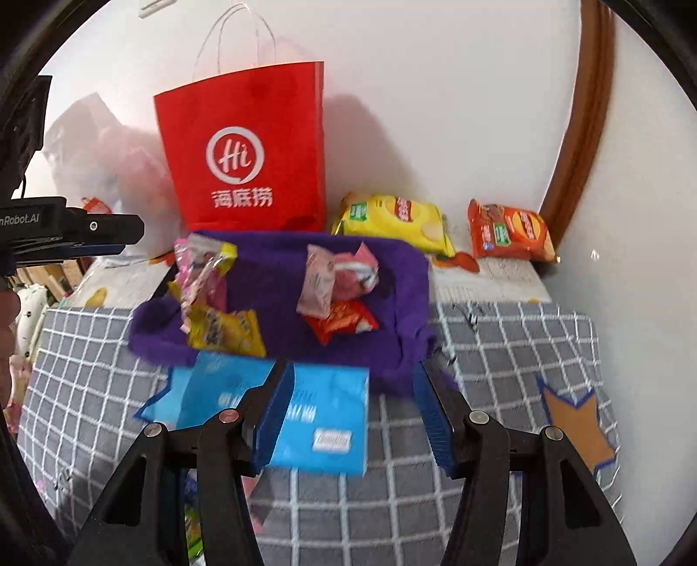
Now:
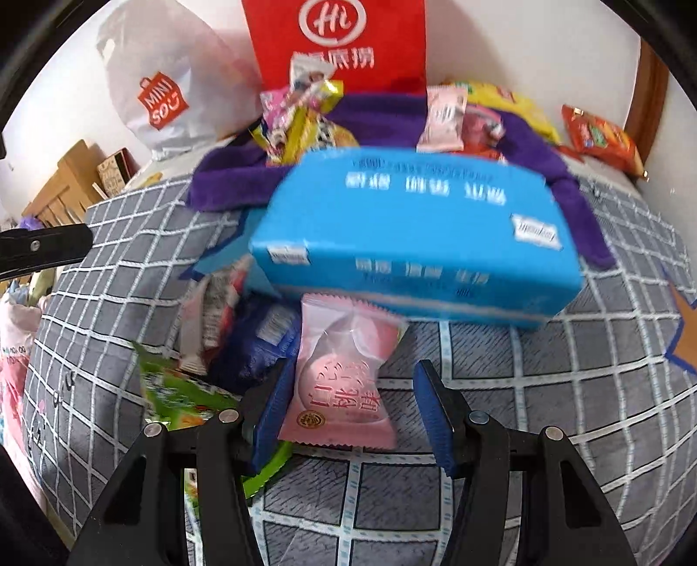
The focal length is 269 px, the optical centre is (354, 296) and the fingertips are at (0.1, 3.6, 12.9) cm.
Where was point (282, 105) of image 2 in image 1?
[186, 279]
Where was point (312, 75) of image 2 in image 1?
[206, 254]
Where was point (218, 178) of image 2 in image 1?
[148, 345]
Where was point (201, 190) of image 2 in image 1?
[138, 347]
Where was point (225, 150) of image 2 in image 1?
[151, 303]
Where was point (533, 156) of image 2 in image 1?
[402, 304]
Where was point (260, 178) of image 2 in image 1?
[176, 353]
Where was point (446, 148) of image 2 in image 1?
[315, 315]
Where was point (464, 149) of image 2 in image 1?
[331, 314]
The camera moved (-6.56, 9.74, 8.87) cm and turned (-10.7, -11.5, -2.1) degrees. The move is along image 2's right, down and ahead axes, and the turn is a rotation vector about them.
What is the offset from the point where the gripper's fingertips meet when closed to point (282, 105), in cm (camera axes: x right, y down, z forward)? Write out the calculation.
Match in image 1: (186, 279)
Lens distortion: too large to triangulate
Estimated depth ~ 20.3 cm
Right of the camera ~ -6.8 cm
Down from the camera ~ -18.2 cm
From the fingertips = (right, down, depth) - fingertips = (-6.8, -18.2, 20.3) - (0.1, 3.6, 12.9) = (-6.9, -21.8, 7.4) cm
Would closing now pinch that exact spot? no
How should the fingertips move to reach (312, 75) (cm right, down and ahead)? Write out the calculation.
Match in image 1: (206, 254)
Lens distortion: too large to triangulate
Estimated depth ~ 17.4 cm
Right of the camera ~ -3.7 cm
Down from the camera ~ -19.2 cm
From the fingertips = (right, down, depth) - fingertips = (-3.7, -19.2, 17.4) - (0.1, 3.6, 12.9) = (-3.8, -22.8, 4.5) cm
Would closing now pinch that exact spot? no
